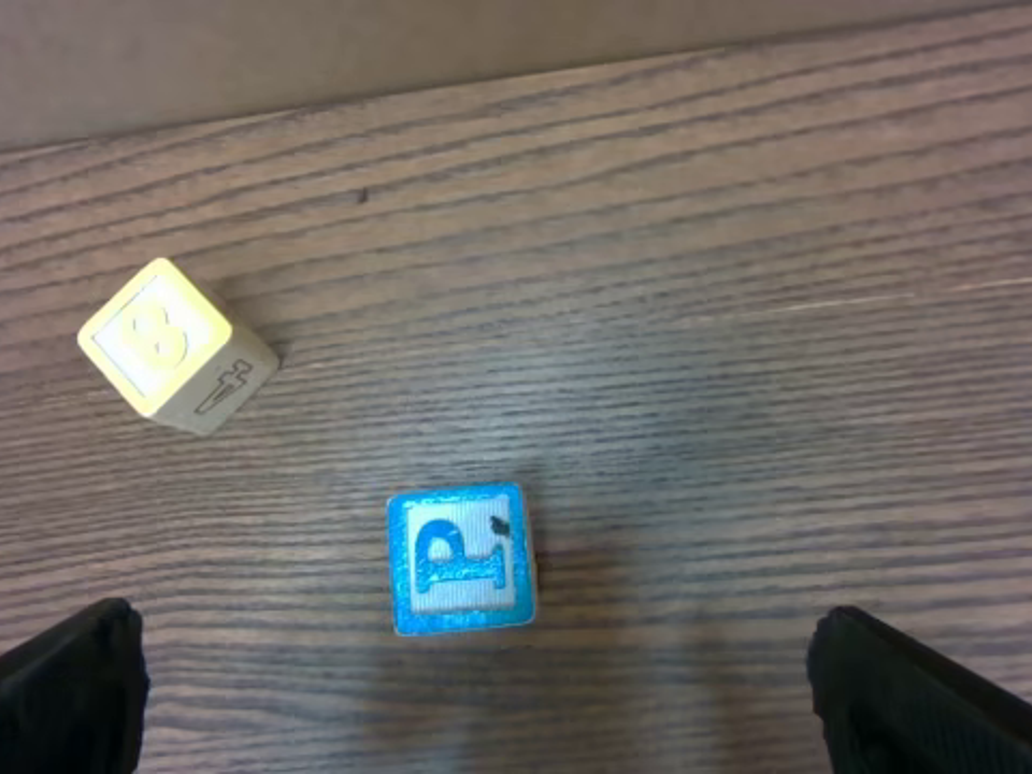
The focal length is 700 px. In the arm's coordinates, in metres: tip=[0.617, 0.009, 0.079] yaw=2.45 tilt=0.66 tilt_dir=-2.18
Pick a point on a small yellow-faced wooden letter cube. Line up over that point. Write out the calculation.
Small yellow-faced wooden letter cube: pixel (188, 364)
Where the gripper would land: (511, 607)
Offset right in the picture ≈ -0.077 m
Offset up in the picture ≈ 0.054 m
Picture right, in the arm's axes = (cos(yaw), sin(yaw)) = (cos(2.45), sin(2.45)) = (-0.770, 0.638)
Picture up, in the arm's axes = (-sin(yaw), cos(yaw)) = (-0.638, -0.770)
Move = offset right × picture right + offset up × picture up = -0.077 × (-0.770, 0.638) + 0.054 × (-0.638, -0.770) = (0.025, -0.091) m
Target = tip + move = (0.617, 0.009) + (0.025, -0.091) = (0.642, -0.082) m
Length of the move = √(0.025² + (-0.091)²) = 0.094 m
Lined up before moving (within 0.02 m)? 0.094 ≥ 0.02, so no
